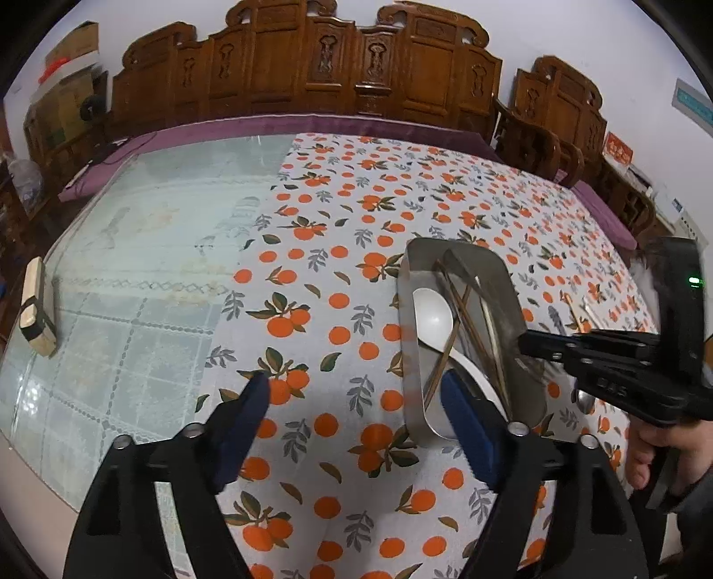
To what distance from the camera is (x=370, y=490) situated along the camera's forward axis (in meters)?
0.19

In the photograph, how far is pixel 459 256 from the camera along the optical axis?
306 millimetres

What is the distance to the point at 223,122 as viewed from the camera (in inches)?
36.32

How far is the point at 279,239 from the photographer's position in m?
0.34

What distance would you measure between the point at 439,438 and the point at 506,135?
47.89 inches

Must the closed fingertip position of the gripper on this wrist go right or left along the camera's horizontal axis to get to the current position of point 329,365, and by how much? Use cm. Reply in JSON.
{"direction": "left", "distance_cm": 2.5}

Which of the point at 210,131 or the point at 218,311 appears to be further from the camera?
the point at 210,131

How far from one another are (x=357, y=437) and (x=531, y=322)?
261mm

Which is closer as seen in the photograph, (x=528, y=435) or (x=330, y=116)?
(x=528, y=435)

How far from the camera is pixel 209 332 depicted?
0.856 ft

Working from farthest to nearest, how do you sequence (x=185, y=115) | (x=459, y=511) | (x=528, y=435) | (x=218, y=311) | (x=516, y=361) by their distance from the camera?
(x=185, y=115) > (x=218, y=311) > (x=516, y=361) > (x=459, y=511) > (x=528, y=435)

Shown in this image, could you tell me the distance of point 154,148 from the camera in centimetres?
78.9

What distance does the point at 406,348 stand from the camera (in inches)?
9.62

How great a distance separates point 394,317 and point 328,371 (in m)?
0.09

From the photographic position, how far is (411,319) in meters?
0.24

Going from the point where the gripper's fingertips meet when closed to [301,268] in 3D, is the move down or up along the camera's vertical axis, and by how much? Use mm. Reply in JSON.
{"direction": "up", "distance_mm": 76}

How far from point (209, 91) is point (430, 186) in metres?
1.24

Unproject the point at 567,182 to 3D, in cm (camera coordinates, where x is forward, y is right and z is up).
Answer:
(68.4, 74.9, 42.8)

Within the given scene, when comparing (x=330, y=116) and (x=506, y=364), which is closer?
(x=506, y=364)

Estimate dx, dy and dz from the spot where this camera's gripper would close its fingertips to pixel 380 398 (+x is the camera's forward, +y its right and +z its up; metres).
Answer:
(0.106, 0.022, -0.052)

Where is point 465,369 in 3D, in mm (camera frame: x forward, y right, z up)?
(241, 104, -63)

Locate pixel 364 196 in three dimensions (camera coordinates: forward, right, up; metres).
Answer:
(0.416, 0.013, 0.171)

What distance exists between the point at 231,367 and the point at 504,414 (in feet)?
0.87

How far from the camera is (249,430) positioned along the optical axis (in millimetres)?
88

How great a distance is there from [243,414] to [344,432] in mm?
152

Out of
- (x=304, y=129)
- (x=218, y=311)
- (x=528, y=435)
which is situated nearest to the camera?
(x=528, y=435)

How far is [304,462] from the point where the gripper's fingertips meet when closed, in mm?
125
